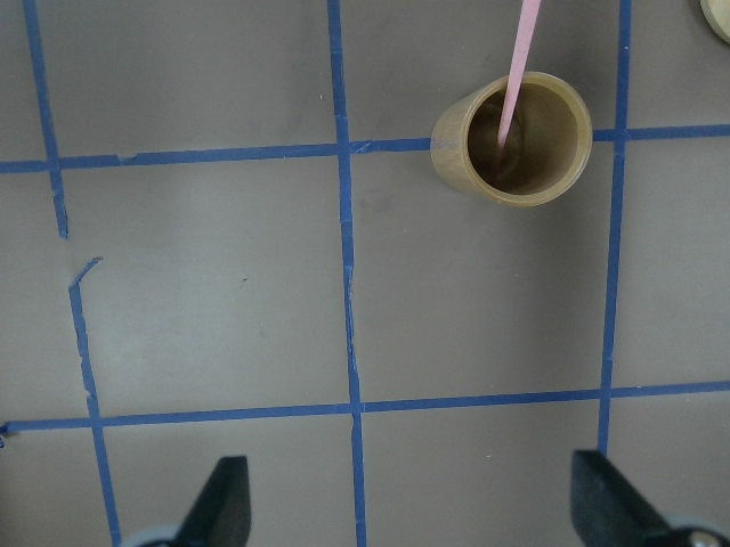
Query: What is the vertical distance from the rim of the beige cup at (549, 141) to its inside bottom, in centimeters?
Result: 11.8
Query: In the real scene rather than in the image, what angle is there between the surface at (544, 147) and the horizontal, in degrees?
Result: 90
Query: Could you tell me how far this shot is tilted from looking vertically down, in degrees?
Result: 13
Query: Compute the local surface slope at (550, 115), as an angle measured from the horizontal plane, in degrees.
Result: 88
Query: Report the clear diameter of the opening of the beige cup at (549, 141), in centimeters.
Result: 7.4
